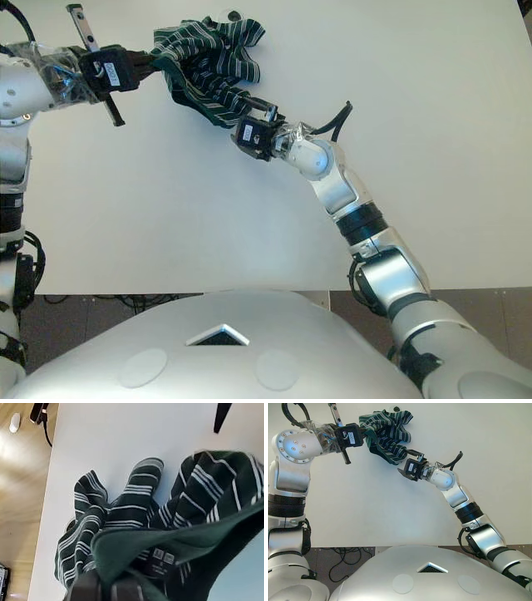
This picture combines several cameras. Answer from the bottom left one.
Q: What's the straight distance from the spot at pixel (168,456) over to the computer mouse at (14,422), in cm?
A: ~60.8cm
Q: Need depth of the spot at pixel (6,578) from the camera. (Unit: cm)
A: Close to 47.5cm.
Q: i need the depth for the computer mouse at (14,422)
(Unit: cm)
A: Around 70.8cm.
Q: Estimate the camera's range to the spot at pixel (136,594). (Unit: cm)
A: 6.8cm or so.
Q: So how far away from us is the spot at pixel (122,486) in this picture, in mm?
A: Close to 304mm.
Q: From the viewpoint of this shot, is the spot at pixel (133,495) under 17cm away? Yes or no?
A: No
